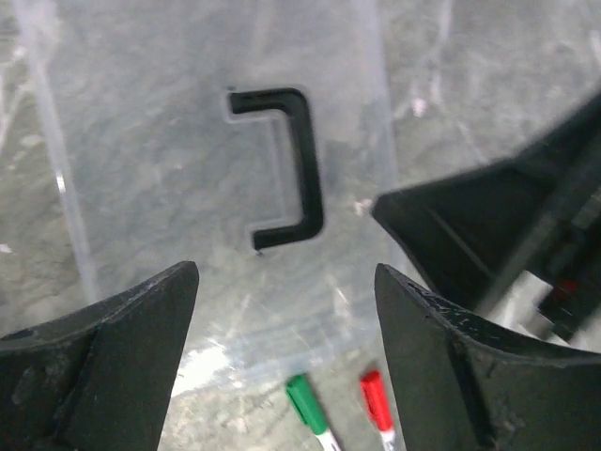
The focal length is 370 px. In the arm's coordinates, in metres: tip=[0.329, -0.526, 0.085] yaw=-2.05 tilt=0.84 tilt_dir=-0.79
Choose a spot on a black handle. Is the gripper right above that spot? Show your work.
Black handle: pixel (306, 160)
Going straight down, the gripper lands at: (267, 251)
Offset right in the picture ~ 0.016 m
Offset up in the picture ~ 0.050 m
Picture right, in the arm's axes = (cos(yaw), sin(yaw)) = (cos(-2.05), sin(-2.05)) = (-0.461, -0.887)
Picture up, in the arm's axes = (-sin(yaw), cos(yaw)) = (0.887, -0.461)
Move = offset right * picture right + offset up * picture up = 0.016 * (-0.461, -0.887) + 0.050 * (0.887, -0.461) = (0.037, -0.037) m
New position = tip + move = (0.329, -0.526) + (0.037, -0.037) = (0.366, -0.563) m
Distance to move = sqrt(0.037**2 + (-0.037)**2) = 0.052 m
Lined up (within 0.02 m)? 0.052 >= 0.02, so no
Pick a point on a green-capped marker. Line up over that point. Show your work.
Green-capped marker: pixel (305, 403)
Going straight down, the gripper lands at: (267, 251)
Offset right in the picture ~ 0.022 m
Offset up in the picture ~ -0.094 m
Picture right, in the arm's axes = (cos(yaw), sin(yaw)) = (cos(-2.05), sin(-2.05)) = (-0.461, -0.887)
Picture up, in the arm's axes = (-sin(yaw), cos(yaw)) = (0.887, -0.461)
Move = offset right * picture right + offset up * picture up = 0.022 * (-0.461, -0.887) + (-0.094) * (0.887, -0.461) = (-0.094, 0.024) m
New position = tip + move = (0.329, -0.526) + (-0.094, 0.024) = (0.235, -0.502) m
Distance to move = sqrt((-0.094)**2 + 0.024**2) = 0.097 m
Lined up before the move (within 0.02 m)? 0.097 >= 0.02, so no
